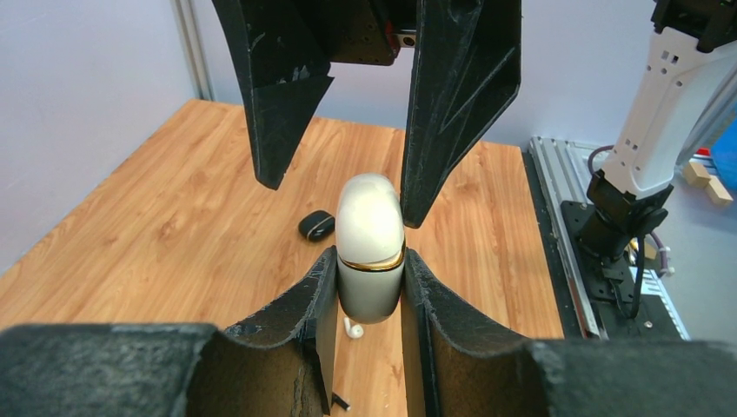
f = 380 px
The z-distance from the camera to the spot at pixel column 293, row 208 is 59.1 cm.
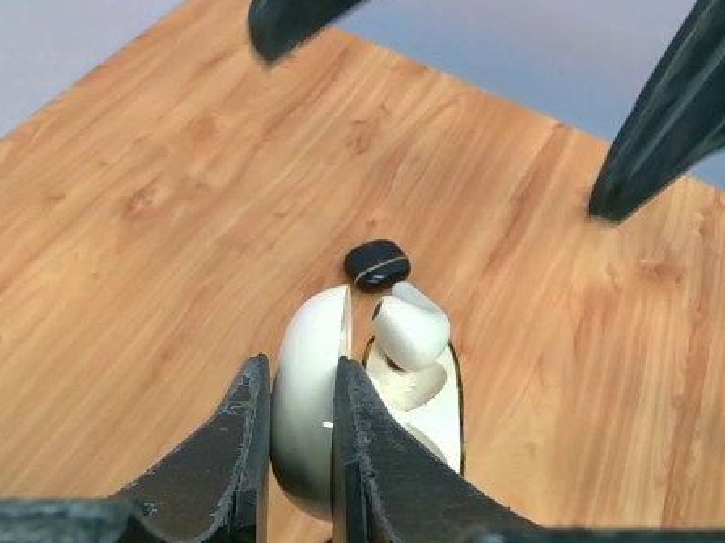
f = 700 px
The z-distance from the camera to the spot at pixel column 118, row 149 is 64.2 cm.
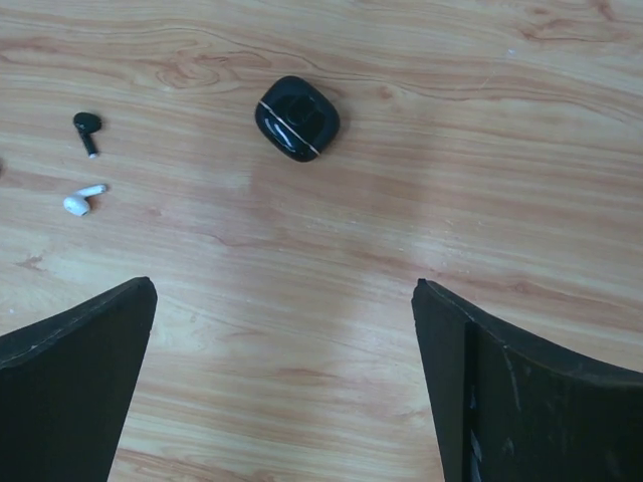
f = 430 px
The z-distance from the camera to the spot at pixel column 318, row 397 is 31.9 cm.
